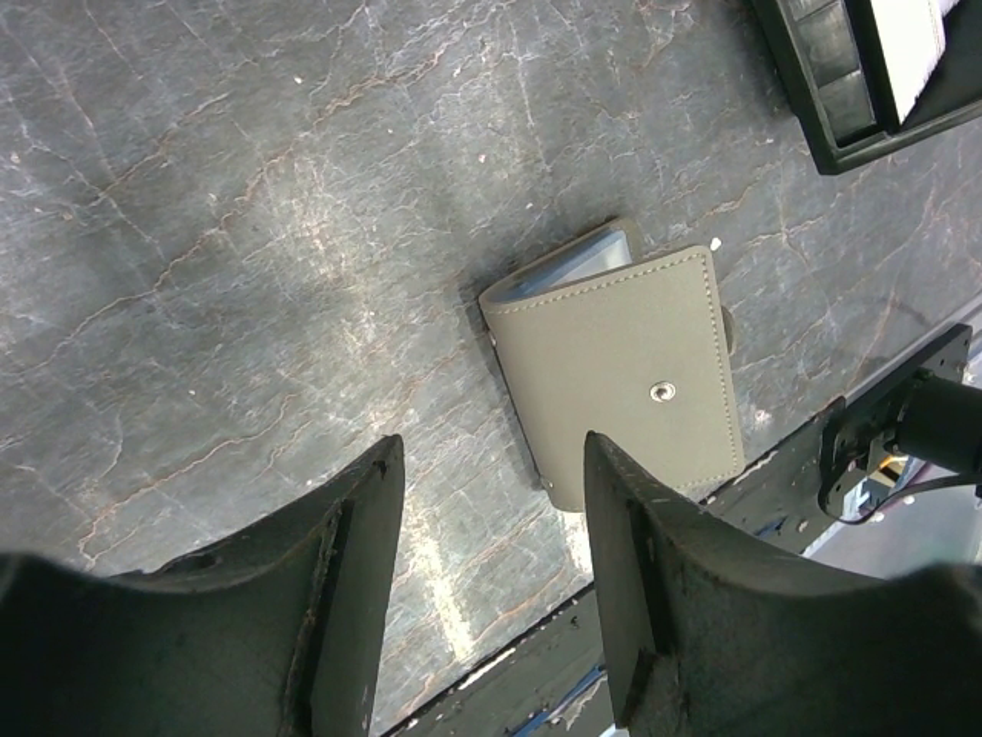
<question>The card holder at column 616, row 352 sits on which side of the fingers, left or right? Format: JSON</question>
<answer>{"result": "right"}</answer>
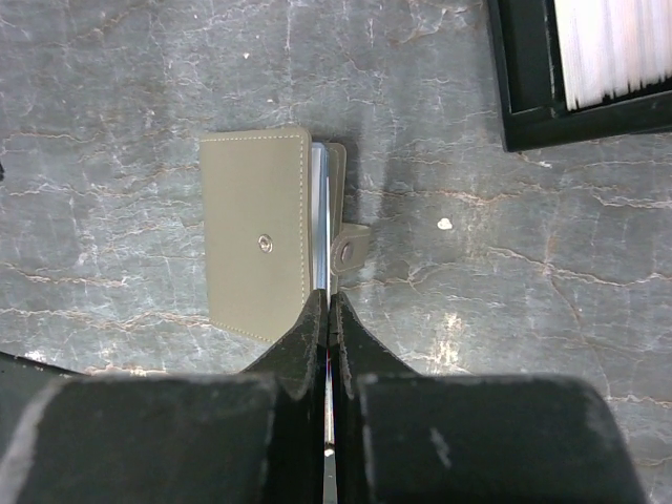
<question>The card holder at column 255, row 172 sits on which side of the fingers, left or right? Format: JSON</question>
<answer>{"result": "left"}</answer>
